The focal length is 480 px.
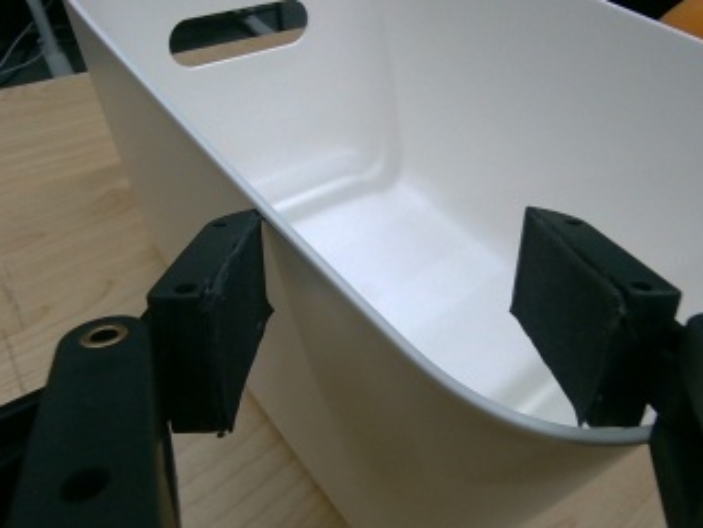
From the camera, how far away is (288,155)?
31.0cm

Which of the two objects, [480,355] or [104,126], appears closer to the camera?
[480,355]

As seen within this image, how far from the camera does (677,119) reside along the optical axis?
0.211 meters

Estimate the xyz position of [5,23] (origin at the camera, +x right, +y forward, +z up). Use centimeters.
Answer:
(-121.2, 168.0, 84.4)

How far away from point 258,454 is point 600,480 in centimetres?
15.1

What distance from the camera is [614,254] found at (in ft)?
0.279

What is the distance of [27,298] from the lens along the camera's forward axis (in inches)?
9.84

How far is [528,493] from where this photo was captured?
0.088 metres

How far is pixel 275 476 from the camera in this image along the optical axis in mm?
202

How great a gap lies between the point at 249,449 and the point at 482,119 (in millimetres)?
218

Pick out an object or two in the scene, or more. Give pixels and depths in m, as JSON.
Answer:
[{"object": "bin wall", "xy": [559, 133], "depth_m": 0.250}]

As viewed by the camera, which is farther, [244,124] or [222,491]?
[244,124]

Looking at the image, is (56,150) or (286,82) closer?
(286,82)

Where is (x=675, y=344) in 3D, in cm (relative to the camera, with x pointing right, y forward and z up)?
(5.2, 7.4, -1.3)

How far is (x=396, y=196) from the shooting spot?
12.40 inches

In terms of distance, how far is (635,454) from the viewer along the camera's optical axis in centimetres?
21.6

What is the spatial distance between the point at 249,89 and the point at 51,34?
5.720ft

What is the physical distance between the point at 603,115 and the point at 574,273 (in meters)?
0.185
